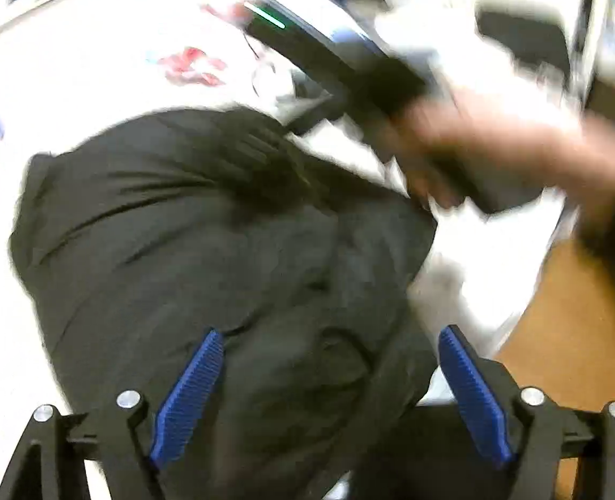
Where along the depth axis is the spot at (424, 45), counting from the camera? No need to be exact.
57 cm.
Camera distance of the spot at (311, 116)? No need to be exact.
18 cm.
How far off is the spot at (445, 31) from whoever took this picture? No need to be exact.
60 cm.
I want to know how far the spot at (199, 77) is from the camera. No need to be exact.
73 cm.
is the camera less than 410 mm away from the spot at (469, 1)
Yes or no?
No.
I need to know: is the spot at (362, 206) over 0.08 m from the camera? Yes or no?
Yes.
